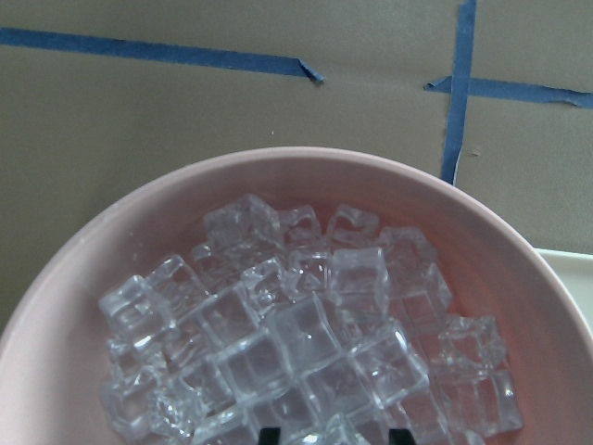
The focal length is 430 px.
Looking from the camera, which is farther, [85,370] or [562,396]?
[85,370]

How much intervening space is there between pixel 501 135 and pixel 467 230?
11.9 cm

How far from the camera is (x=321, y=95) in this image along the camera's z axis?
0.786 ft

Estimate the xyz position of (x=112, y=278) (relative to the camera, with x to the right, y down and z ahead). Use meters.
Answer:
(-0.070, 0.022, 0.163)

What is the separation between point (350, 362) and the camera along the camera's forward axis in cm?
16.9

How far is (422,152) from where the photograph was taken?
0.24 meters

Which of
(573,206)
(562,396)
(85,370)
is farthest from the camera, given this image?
(573,206)

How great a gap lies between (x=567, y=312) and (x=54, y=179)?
0.25 meters

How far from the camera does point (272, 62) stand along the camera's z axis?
0.24m

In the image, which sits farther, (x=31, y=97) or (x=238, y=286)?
(x=31, y=97)

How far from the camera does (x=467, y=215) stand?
0.14 m

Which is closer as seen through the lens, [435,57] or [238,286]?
[238,286]

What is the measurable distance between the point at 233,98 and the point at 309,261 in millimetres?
114

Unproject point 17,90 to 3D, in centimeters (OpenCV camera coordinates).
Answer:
(-15.8, -7.4, 24.1)

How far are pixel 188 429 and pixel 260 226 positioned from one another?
87 millimetres

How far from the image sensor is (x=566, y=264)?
23.3 centimetres

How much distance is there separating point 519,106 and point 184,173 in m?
0.20

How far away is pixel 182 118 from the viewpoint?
24.0 centimetres

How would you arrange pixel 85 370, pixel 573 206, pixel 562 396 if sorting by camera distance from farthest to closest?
1. pixel 573 206
2. pixel 85 370
3. pixel 562 396

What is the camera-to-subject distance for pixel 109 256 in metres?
0.15

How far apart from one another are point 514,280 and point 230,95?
0.17m

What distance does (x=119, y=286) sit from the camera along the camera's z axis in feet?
0.56

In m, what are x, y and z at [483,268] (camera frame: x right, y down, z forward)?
(0.068, 0.017, 0.157)
